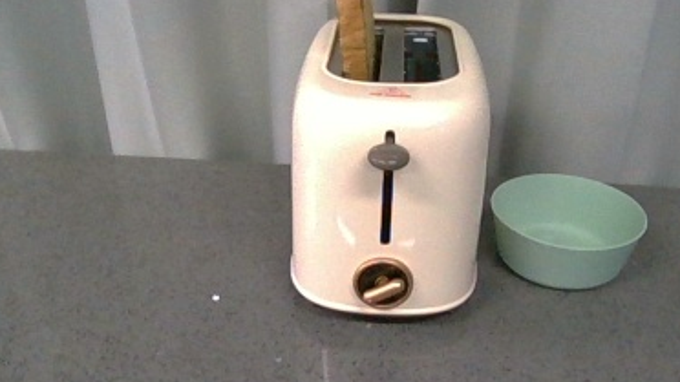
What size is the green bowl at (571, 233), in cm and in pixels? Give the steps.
Physical size ≈ 11.5 cm
Edge pixels: (496, 231), (644, 231)
Size in pixels = 644 - 496 = 148 px
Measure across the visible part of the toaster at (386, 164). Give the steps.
Physical size ≈ 12.1 cm
Edge pixels: (293, 162), (485, 168)
Size in pixels = √((485 - 293)² + (168 - 162)²) = 192 px
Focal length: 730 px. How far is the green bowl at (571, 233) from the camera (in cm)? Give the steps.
Depth = focal length · physical size / size in pixels = 730 · 11.5 / 148 = 56.7 cm
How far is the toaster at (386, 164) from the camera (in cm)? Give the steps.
Depth = focal length · physical size / size in pixels = 730 · 12.1 / 192 = 46.0 cm
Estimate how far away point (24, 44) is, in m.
0.709
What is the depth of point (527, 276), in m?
0.563
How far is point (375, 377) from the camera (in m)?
0.472
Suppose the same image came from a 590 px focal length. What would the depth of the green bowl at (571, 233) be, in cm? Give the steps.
Depth = focal length · physical size / size in pixels = 590 · 11.5 / 148 = 45.8 cm
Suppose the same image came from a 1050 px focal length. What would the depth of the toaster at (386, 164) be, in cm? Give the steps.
Depth = focal length · physical size / size in pixels = 1050 · 12.1 / 192 = 66.2 cm
